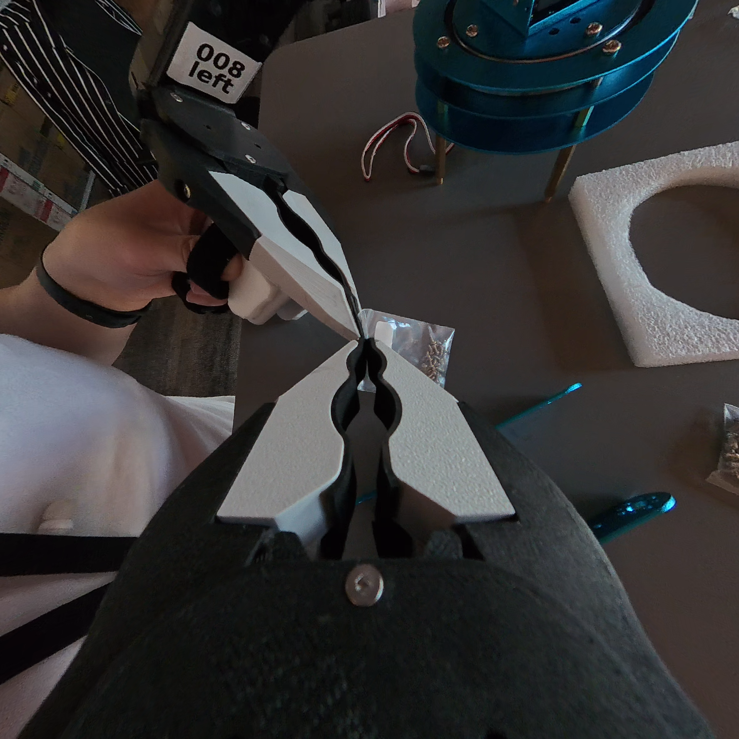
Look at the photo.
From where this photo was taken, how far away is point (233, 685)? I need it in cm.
4.1 centimeters.

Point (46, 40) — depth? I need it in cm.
101.5 centimeters.

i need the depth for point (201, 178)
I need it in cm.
13.6 centimeters.

